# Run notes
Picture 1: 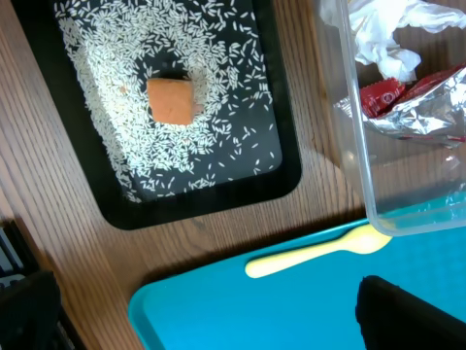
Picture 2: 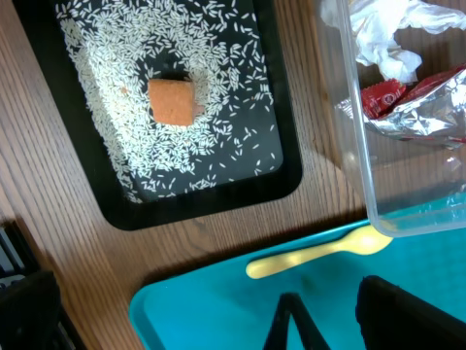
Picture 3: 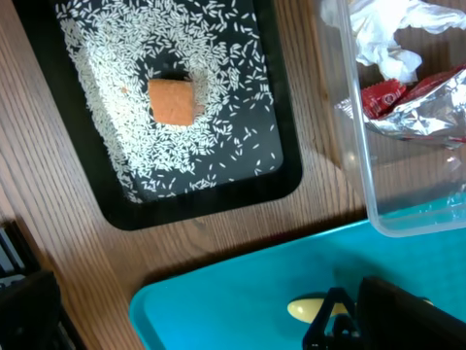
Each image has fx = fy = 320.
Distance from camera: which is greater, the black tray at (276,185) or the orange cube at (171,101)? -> black tray
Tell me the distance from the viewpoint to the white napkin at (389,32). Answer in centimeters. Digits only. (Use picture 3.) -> 23.4
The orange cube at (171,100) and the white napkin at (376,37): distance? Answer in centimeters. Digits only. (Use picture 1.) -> 16.1
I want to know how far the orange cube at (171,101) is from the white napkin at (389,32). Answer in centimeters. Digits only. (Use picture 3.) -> 17.2
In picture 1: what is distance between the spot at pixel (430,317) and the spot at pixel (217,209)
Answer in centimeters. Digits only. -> 23.3
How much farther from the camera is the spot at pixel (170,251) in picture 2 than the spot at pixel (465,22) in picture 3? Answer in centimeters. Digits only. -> 11.4
